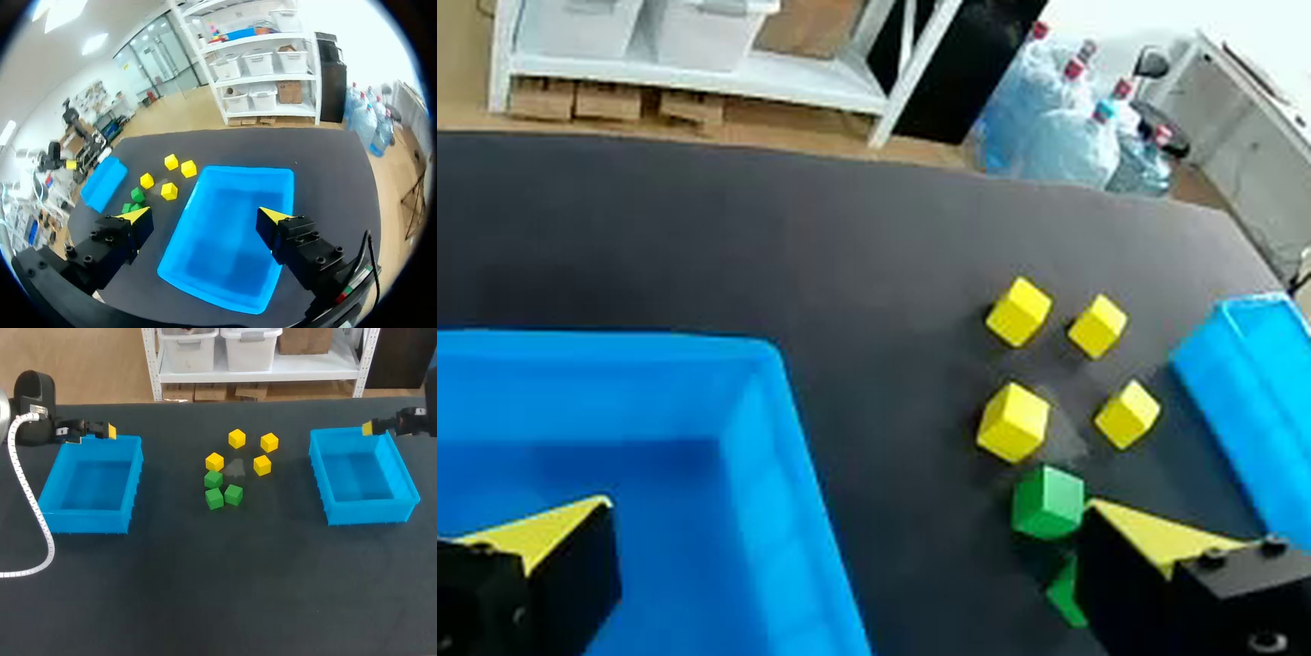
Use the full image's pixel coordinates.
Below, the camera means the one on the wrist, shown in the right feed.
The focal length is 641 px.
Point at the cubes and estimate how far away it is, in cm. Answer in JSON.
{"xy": [1006, 423], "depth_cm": 34.5}
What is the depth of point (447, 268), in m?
0.294
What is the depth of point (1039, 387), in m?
0.414
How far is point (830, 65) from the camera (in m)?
1.814
